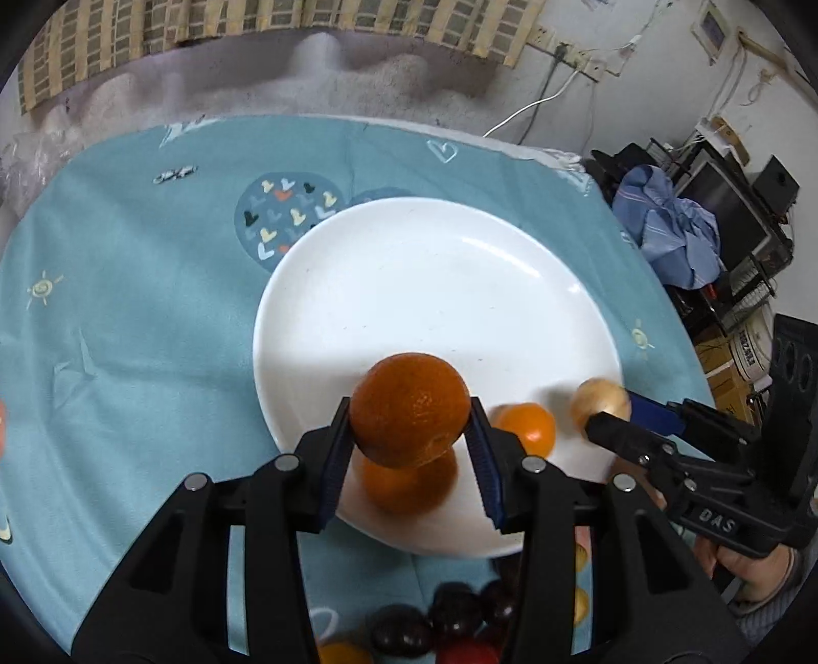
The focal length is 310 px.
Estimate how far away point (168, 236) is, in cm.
19.0
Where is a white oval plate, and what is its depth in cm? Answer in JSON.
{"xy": [444, 280], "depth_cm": 23.8}
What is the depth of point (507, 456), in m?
0.082
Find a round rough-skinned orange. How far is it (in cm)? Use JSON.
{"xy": [410, 406], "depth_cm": 9.2}
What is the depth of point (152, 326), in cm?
15.8
